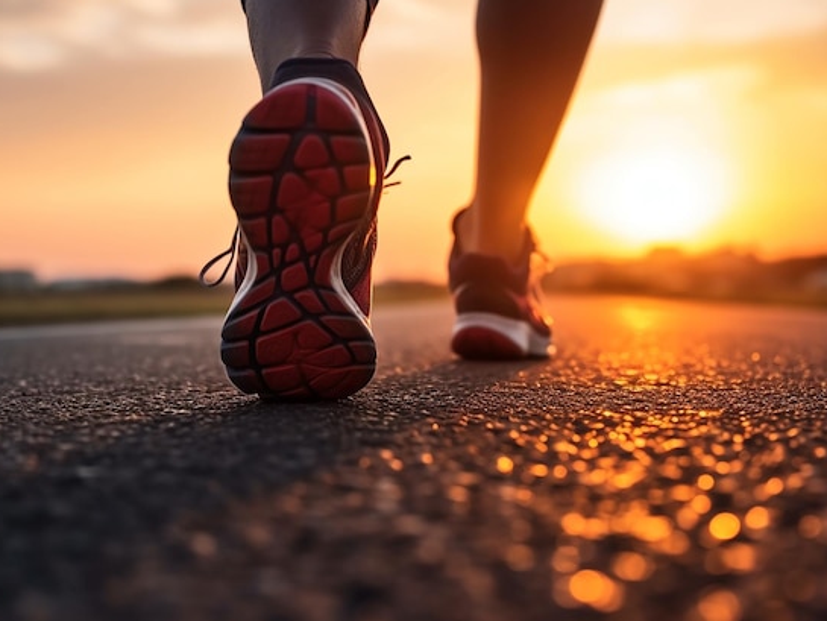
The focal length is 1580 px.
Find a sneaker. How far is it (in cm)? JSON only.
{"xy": [305, 242], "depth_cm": 124.3}
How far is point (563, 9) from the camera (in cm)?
169.1
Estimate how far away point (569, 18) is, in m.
1.695
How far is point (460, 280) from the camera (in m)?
1.785
